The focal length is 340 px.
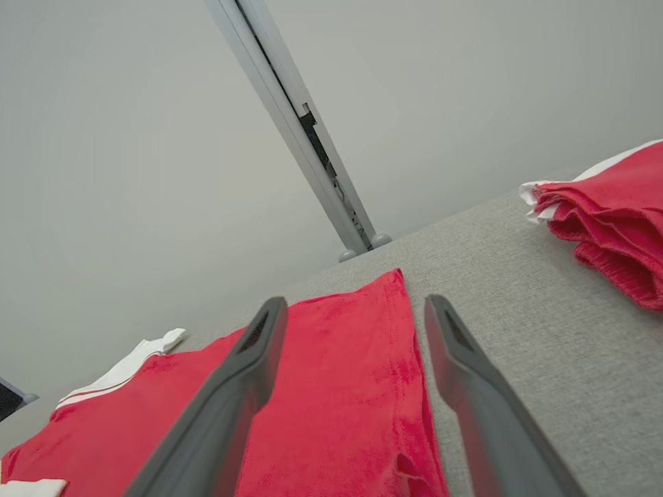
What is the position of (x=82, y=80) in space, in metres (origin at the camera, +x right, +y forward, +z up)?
(-0.381, 0.528, 0.258)

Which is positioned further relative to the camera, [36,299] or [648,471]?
[36,299]

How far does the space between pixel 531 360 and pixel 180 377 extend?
284 mm

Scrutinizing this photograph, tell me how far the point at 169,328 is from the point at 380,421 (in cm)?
70.6

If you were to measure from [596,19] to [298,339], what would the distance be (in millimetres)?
582

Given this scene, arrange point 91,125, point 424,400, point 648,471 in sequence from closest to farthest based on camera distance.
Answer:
point 648,471, point 424,400, point 91,125

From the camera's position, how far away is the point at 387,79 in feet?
1.668

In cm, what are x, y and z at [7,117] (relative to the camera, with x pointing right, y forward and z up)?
(-52.2, 55.2, 21.2)

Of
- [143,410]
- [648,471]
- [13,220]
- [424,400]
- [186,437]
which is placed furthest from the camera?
[13,220]

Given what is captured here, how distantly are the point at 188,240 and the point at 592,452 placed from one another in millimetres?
660

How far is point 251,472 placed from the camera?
194mm

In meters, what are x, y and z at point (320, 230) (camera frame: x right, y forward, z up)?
(-0.020, 0.650, 0.035)

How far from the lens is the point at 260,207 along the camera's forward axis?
0.627 m

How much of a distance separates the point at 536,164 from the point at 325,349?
516 mm

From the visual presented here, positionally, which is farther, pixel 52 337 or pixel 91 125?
pixel 52 337

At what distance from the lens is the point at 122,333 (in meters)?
0.775

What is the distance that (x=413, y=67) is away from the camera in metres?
0.496

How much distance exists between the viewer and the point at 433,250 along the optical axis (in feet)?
0.969

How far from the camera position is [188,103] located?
0.544 m

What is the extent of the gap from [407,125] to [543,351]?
0.450 meters

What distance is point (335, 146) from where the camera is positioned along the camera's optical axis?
0.569m

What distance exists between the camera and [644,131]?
0.512 metres
